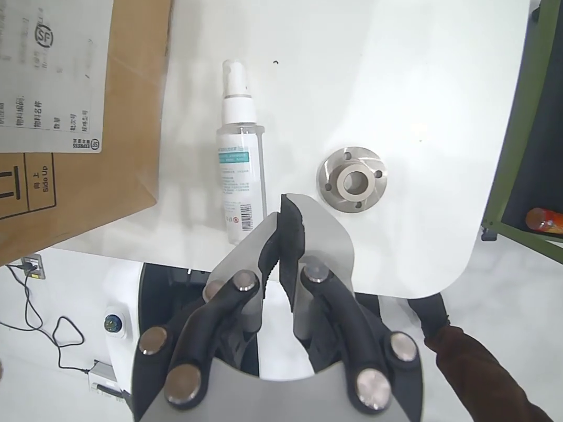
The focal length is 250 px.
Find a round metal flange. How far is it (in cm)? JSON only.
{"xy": [352, 180], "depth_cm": 20.3}
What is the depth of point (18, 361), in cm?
121.7
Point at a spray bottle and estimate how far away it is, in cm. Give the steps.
Location: (239, 166)
Edge pixels: (218, 152), (263, 150)
Span in pixels = √((263 - 218)² + (152 - 150)²) = 45 px
True span ≈ 3.4 cm
Depth = focal length × true span / span in pixels = 250 × 3.4 / 45 = 18.9 cm
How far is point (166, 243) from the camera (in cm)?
25.7
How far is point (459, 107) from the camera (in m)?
0.192
